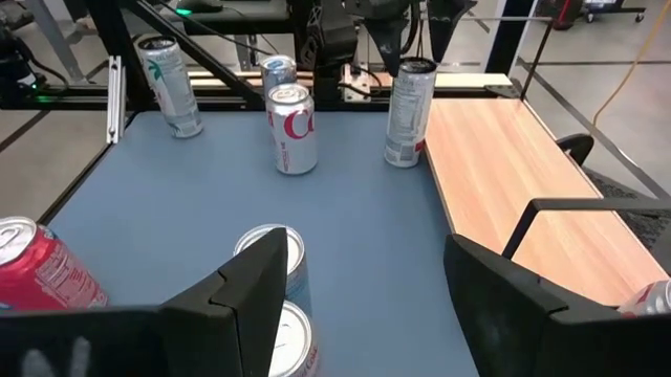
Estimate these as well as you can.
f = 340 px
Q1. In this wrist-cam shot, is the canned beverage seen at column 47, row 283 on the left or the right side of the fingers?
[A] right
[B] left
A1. [B]

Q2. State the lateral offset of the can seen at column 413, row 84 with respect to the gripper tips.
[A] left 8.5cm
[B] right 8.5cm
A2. [B]

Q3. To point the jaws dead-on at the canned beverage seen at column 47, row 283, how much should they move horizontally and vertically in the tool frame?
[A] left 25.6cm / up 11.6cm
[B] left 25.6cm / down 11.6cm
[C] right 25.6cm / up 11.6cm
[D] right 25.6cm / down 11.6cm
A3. [B]

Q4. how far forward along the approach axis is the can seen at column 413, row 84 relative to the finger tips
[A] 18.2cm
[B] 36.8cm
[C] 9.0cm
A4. [B]

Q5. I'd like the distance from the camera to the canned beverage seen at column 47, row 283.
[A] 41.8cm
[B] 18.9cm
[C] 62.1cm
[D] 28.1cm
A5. [D]

